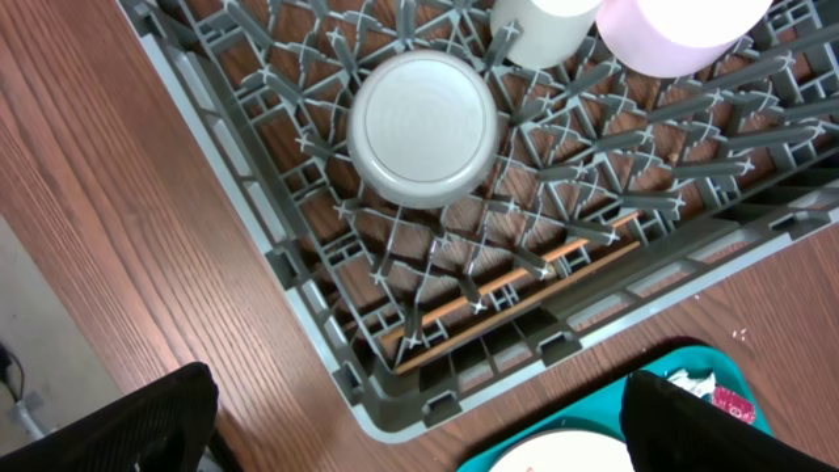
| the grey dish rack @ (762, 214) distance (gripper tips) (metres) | 0.359 |
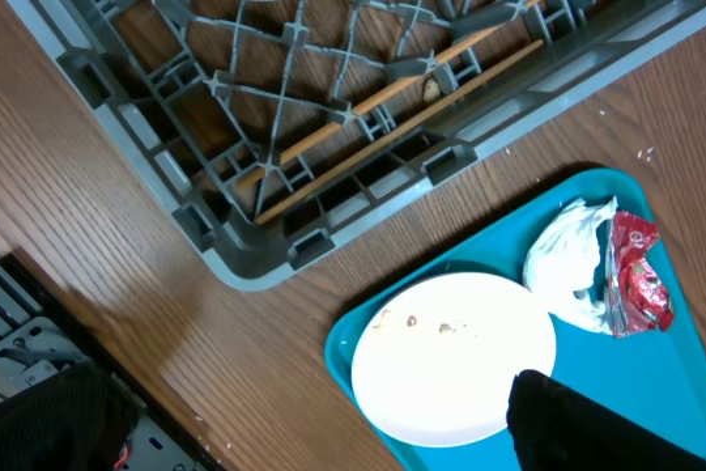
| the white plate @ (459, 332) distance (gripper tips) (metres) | 0.328 |
